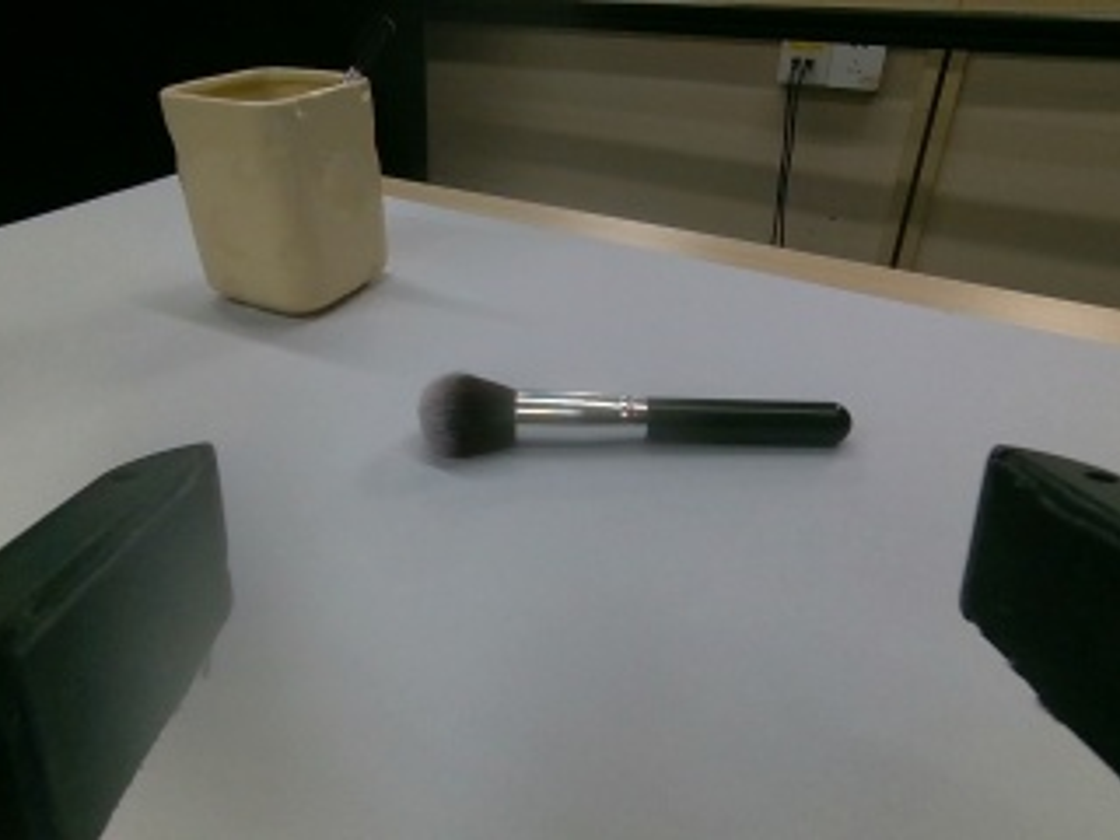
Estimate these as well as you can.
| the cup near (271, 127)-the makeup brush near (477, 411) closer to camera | the makeup brush |
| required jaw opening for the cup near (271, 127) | 9.6 centimeters |
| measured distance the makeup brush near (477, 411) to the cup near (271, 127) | 16.9 centimeters |
